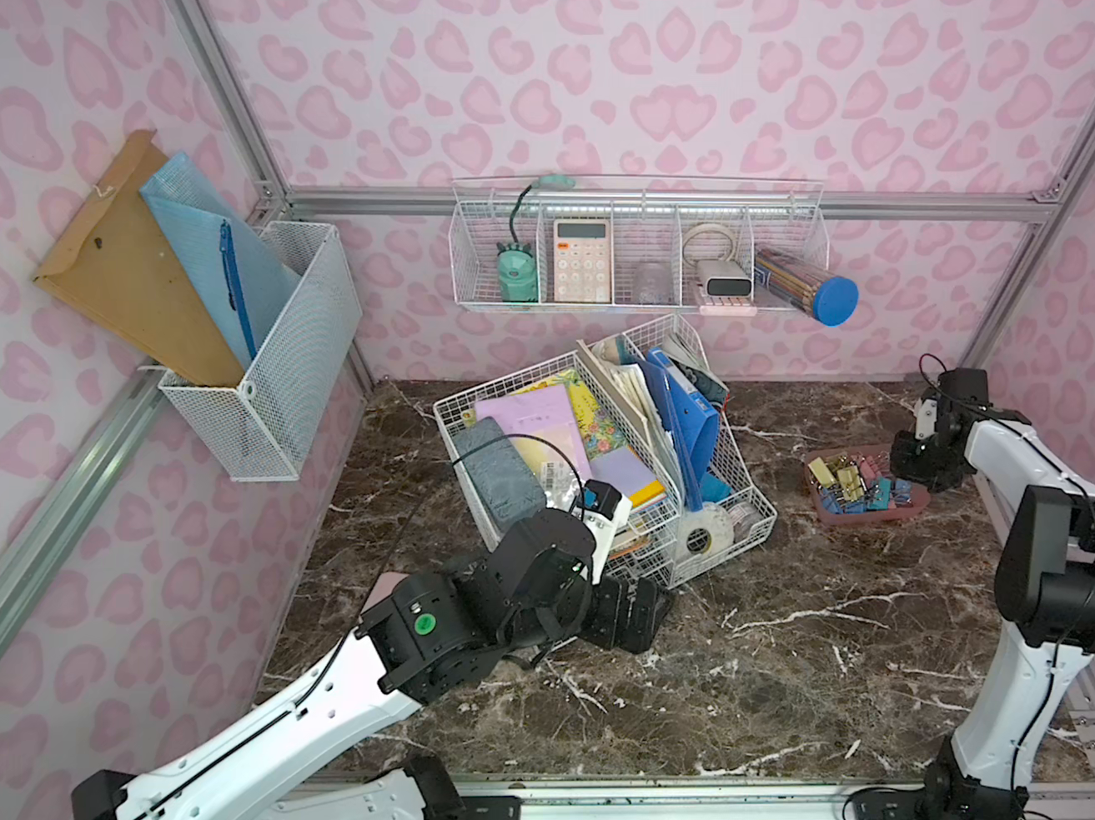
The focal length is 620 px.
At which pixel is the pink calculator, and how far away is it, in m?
(581, 247), 0.963 m
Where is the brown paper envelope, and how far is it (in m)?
(143, 286), 0.698 m
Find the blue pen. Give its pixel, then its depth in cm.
(237, 297), 68.9 cm
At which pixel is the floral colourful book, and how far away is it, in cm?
(597, 431), 88.1 cm
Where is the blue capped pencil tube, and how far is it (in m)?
(832, 300), 0.847 m
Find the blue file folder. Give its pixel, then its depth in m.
(690, 421), 0.895 m
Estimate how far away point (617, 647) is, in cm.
56.9
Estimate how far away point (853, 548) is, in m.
0.995
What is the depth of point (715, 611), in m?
0.934
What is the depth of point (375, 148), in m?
0.920
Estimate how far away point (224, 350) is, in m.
0.739
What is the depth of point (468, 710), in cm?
84.3
